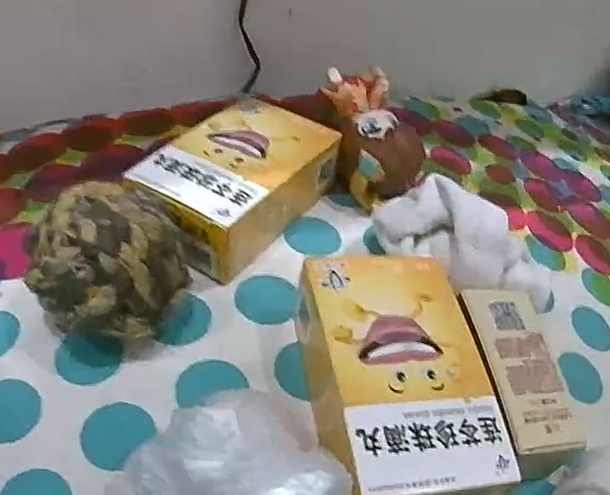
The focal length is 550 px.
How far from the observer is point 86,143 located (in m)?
0.265

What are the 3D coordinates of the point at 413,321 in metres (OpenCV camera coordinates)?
(0.034, 0.022, 0.169)

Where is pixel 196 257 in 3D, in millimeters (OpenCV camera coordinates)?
(-40, 3, 202)

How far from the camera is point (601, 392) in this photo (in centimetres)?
20.3

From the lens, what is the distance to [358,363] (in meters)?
0.154

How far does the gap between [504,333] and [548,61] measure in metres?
0.293

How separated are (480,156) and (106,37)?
0.698 ft

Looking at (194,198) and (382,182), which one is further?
(382,182)

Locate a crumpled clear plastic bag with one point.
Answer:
(243, 489)

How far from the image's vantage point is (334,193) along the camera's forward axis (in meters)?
0.258

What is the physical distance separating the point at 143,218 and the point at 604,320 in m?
0.208

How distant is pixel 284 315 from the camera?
200mm

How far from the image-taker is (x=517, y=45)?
357 mm

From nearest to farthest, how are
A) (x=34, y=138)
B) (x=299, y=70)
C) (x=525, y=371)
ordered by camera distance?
1. (x=525, y=371)
2. (x=34, y=138)
3. (x=299, y=70)

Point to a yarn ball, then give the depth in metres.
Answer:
(108, 267), 0.153 metres

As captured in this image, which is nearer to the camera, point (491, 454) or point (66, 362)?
point (491, 454)

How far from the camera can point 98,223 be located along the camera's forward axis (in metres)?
0.157

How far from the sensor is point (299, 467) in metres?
0.122

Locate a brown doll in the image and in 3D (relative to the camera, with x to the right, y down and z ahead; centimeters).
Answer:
[375, 135], at (3.3, -5.1, 24.1)

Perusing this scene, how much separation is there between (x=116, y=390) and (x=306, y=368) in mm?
64

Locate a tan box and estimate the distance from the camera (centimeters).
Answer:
(526, 371), 16.5 centimeters
